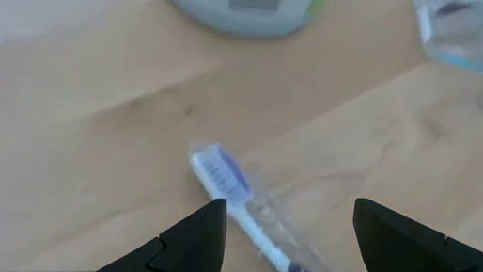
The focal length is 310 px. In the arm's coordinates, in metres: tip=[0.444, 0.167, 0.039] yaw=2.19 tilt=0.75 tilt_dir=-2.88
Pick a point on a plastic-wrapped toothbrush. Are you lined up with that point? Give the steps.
Plastic-wrapped toothbrush: at (222, 177)
Where the gripper would land if lowered vertically: (259, 221)
Offset right in the image ≈ -0.021 m
Offset up in the image ≈ 0.016 m
Image right, in the arm's axes = (cos(yaw), sin(yaw)) = (cos(2.19), sin(2.19)) = (-0.580, 0.814)
Image up, in the arm's axes = (-sin(yaw), cos(yaw)) = (-0.814, -0.580)
Move = offset right · image right + offset up · image up = -0.021 · (-0.580, 0.814) + 0.016 · (-0.814, -0.580) = (-0.001, -0.026) m
Goal = tip + move = (0.444, 0.167) + (-0.001, -0.026) = (0.443, 0.141) m
Distance to move = √((-0.001)² + (-0.026)²) = 0.026 m
Lined up (within 0.02 m)? 0.026 ≥ 0.02, so no
